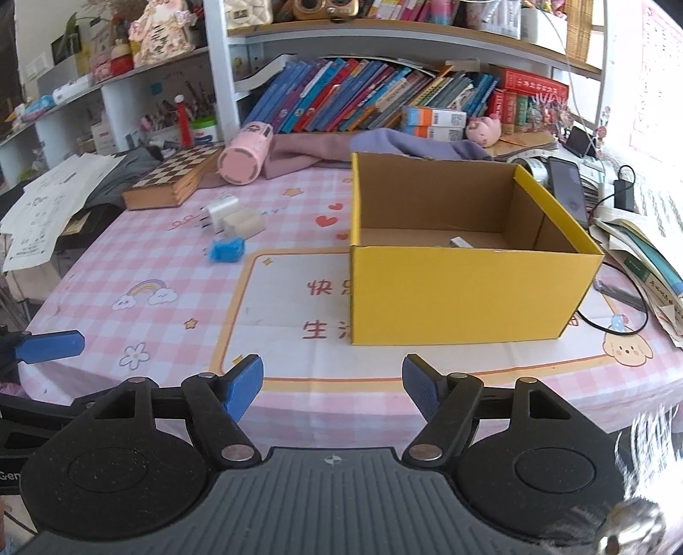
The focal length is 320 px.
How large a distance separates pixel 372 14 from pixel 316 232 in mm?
555

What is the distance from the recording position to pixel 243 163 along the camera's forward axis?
0.57 meters

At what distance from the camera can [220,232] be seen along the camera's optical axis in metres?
0.48

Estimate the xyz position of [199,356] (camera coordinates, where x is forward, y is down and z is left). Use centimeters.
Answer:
(30.4, 7.4, 13.6)

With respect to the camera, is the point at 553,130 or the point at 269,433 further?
the point at 553,130

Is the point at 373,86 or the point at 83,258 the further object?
the point at 373,86

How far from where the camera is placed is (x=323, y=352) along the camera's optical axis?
0.30 m

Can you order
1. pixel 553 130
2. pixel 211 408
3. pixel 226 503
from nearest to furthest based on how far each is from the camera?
pixel 226 503 → pixel 211 408 → pixel 553 130

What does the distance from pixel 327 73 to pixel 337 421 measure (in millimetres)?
731

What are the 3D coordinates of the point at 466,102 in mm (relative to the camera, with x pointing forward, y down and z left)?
(651, -456, -338)

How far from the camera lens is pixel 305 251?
16.87 inches

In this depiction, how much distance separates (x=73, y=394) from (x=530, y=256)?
582 mm

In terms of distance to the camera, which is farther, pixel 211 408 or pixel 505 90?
pixel 505 90

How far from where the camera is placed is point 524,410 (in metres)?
0.06

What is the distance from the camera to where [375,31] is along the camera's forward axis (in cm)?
57.9

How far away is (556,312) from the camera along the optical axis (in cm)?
26.3

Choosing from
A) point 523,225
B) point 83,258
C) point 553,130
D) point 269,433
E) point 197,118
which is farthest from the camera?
point 197,118

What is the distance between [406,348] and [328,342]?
7.7 centimetres

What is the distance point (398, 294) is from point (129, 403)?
8.58 inches

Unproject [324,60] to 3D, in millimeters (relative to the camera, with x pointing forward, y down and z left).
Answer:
(624, -534, 16)

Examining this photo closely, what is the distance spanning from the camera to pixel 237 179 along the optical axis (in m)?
0.59

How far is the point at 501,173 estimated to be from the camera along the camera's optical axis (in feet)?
1.25

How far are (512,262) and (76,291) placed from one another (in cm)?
57.7
